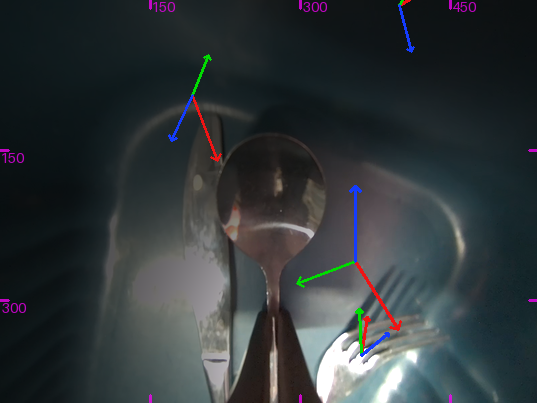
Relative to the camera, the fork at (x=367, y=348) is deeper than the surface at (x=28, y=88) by 3.4 cm.
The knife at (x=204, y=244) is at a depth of 8.5 cm.
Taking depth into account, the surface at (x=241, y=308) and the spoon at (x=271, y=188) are 5.0 cm apart.
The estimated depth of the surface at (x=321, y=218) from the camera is 8.1 cm.
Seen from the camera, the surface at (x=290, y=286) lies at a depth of 8.9 cm.
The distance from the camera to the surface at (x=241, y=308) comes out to 9.4 cm.
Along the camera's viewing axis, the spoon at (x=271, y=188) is 7.5 cm out.
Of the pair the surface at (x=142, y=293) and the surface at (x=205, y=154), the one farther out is the surface at (x=142, y=293).
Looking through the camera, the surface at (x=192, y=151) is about 7.5 cm away.
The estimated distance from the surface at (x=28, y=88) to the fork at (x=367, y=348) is 14.3 cm.
